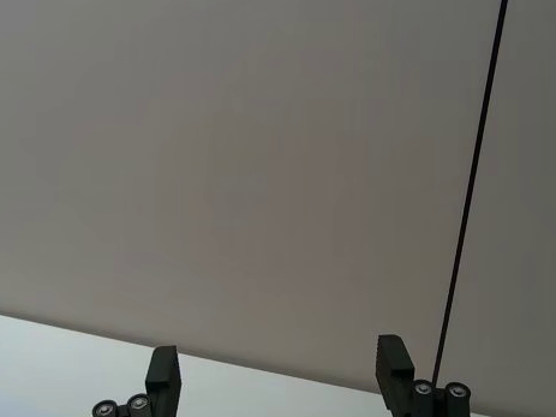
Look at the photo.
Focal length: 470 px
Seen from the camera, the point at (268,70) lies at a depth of 17 inches.
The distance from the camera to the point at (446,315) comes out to 17 inches.
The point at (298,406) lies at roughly 17 inches from the camera.
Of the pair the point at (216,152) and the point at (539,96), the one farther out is the point at (216,152).
